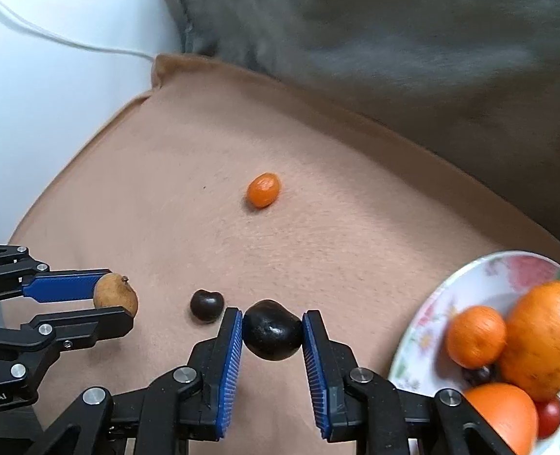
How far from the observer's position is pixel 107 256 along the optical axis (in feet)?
0.848

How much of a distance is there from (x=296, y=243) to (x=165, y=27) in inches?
13.78

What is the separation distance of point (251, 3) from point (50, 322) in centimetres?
30.0

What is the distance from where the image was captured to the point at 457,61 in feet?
0.436

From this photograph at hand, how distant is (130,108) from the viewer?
0.361m

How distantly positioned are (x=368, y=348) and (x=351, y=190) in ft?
0.396

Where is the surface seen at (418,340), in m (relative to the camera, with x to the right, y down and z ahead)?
(0.080, 0.063, 0.150)

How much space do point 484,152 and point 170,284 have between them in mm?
255

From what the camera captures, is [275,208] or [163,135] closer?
[275,208]

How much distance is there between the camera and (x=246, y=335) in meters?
0.112

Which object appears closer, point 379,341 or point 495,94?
point 495,94

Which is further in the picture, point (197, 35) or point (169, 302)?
point (197, 35)

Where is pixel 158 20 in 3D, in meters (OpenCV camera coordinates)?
(-0.160, -0.284, 0.310)

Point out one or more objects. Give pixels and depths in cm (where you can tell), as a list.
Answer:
- grey cushion [413, 33]: 14.4 cm
- small orange fruit [263, 190]: 23.2 cm
- flowered plate [422, 325]: 15.2 cm
- dark glossy fruit [272, 337]: 10.8 cm
- small red fruit [550, 417]
- white cable [79, 45]

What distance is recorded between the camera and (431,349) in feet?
0.498

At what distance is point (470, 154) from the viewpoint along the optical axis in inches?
6.82

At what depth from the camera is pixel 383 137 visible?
242 mm

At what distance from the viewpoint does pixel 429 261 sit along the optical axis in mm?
193
